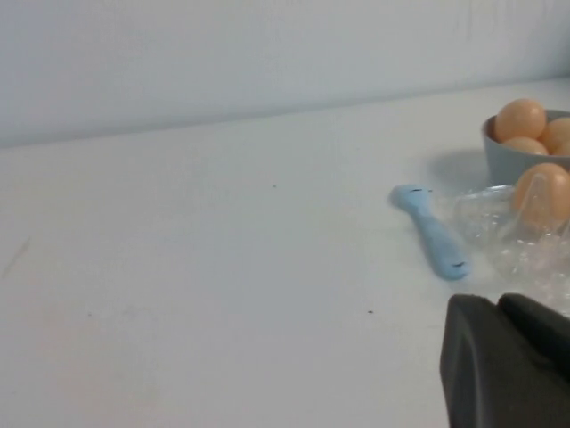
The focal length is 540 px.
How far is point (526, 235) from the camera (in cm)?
42.0
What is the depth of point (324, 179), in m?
0.580
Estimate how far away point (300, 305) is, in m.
0.403
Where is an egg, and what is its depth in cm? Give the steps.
Location: (521, 118)
Endpoints: (517, 100), (521, 135)
Apparent size = √((521 - 517)² + (135 - 100)²) = 35 px
Physical size ≈ 3.4 cm
Distance = focal length × physical size / apparent size = 540 × 3.4 / 35 = 52.5 cm
